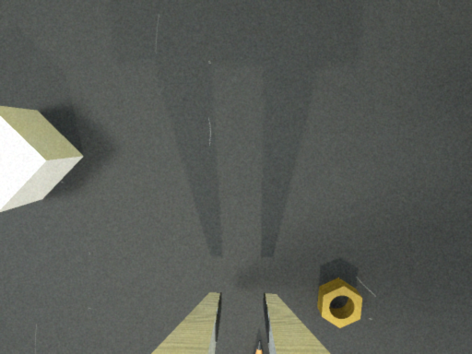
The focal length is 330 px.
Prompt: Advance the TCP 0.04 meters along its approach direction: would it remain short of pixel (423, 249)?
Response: No.

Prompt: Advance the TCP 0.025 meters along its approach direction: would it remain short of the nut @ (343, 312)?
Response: No.

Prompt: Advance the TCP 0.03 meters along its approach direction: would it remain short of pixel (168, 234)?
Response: No.

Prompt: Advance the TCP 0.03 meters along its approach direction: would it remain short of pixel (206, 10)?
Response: No.

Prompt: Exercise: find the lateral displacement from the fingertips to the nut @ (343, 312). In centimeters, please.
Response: 5.2 centimeters right.

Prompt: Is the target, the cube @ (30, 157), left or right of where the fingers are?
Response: Left.

